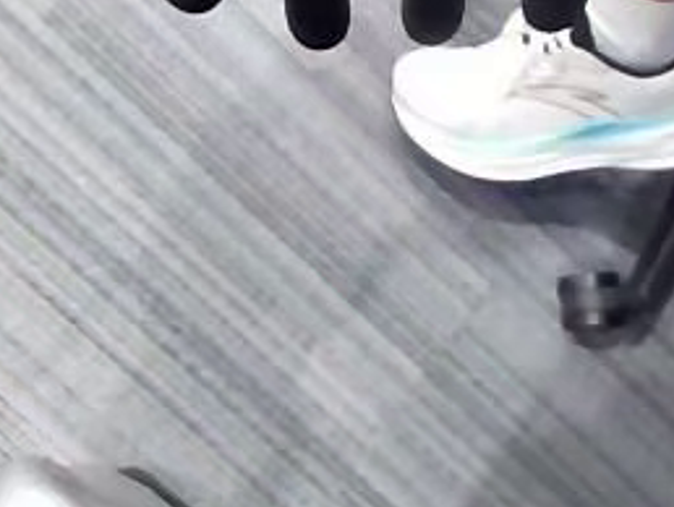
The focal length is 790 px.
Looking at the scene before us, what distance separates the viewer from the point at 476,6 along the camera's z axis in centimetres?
69.2

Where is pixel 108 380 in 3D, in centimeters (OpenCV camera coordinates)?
(-15.5, 8.5, 60.2)

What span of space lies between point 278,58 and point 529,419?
1.187 ft

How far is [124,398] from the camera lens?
0.602 metres

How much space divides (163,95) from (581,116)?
330 millimetres

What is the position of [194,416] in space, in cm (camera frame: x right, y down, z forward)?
(-9.8, 11.3, 60.8)

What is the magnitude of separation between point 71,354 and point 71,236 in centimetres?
8.2

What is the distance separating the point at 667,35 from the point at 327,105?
280mm

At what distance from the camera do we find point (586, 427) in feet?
2.149

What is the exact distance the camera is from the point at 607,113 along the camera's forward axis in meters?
0.587

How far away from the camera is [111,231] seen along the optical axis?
2.017ft

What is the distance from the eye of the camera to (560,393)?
655 mm

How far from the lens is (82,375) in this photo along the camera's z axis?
60.0cm

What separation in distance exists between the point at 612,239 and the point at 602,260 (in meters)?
0.022

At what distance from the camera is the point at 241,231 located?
24.78 inches

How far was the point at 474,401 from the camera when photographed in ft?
2.111

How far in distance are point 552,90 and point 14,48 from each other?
41.0 centimetres

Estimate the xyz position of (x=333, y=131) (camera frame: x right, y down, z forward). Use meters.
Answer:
(-0.004, -0.101, 0.652)
